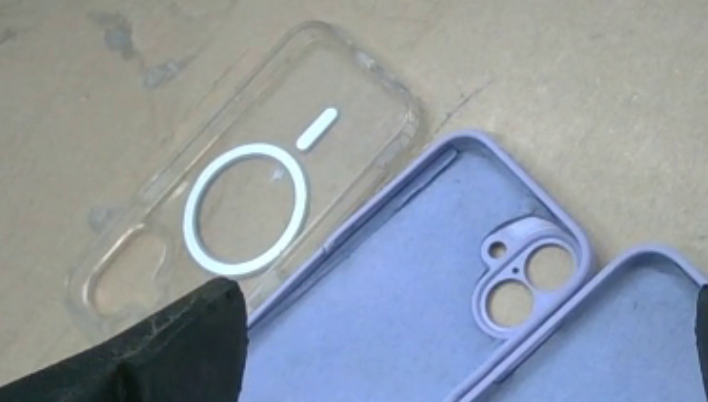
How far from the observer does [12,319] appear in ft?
1.209

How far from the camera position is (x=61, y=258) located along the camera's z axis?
0.368m

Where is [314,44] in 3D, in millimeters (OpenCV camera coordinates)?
(-15, -64, 346)

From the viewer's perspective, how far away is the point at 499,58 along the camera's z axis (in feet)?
0.997

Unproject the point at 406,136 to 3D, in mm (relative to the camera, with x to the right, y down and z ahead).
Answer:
(20, -24, 310)

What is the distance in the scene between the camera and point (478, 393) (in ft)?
0.831

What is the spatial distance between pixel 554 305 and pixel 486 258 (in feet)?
0.102

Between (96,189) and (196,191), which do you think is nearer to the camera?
(196,191)

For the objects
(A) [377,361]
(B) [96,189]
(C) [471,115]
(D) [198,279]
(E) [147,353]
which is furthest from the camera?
(B) [96,189]

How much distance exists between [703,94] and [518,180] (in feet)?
0.224

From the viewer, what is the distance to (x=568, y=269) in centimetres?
26.2

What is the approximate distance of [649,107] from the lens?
10.62 inches

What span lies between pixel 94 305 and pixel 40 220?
0.181 feet

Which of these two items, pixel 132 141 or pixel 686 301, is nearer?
pixel 686 301

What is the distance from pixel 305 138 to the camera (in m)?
0.331

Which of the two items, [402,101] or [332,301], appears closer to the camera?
[332,301]

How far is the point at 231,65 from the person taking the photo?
363 millimetres

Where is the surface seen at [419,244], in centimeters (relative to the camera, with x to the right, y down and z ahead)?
(2.4, 1.5, 28.8)

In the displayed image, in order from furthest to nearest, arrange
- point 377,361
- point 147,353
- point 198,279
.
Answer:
point 198,279 → point 377,361 → point 147,353

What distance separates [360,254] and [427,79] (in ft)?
0.237

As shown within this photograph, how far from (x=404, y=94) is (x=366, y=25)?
40mm

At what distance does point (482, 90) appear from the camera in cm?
30.2

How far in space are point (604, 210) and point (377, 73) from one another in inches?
4.27
